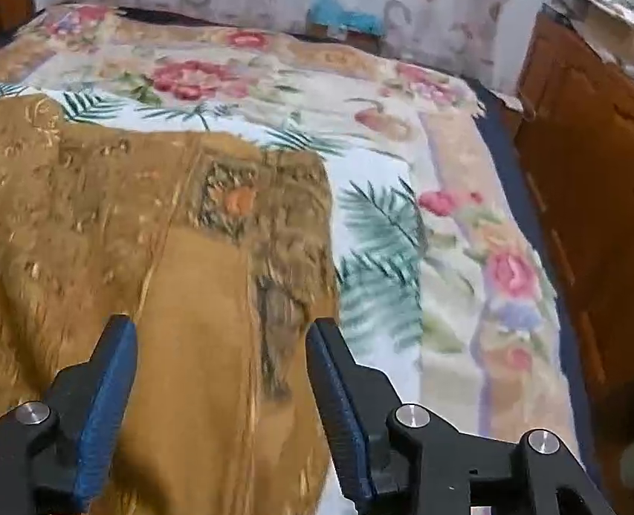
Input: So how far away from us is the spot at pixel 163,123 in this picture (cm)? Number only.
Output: 35.1
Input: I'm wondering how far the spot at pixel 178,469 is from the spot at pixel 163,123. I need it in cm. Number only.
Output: 29.2
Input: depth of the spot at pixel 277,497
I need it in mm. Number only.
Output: 157
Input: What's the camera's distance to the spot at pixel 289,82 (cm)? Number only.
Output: 110.4
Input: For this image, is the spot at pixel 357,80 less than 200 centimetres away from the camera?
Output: yes
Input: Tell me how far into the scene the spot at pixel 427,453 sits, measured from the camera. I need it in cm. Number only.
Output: 7.2
